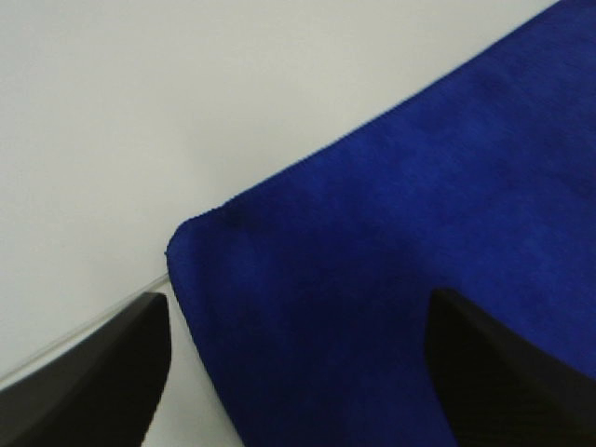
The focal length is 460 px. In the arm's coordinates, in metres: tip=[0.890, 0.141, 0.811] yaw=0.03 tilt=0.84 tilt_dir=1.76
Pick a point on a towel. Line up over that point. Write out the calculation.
Towel: at (391, 279)
Spot straight below the gripper: (326, 367)
Error right in the picture ≈ 0.031 m
Error up in the picture ≈ 0.037 m
Picture right, in the arm's axes = (cos(yaw), sin(yaw)) = (cos(0.03), sin(0.03)) = (1.000, 0.030)
Picture up, in the arm's axes = (-sin(yaw), cos(yaw)) = (-0.030, 1.000)
Move = error right × picture right + error up × picture up = 0.031 × (1.000, 0.030) + 0.037 × (-0.030, 1.000) = (0.030, 0.038) m
Target = tip + move = (0.890, 0.141) + (0.030, 0.038) = (0.920, 0.179) m
Length of the move = √(0.030² + 0.038²) = 0.048 m
Lined up before moving (within 0.02 m)? 0.048 ≥ 0.02, so no
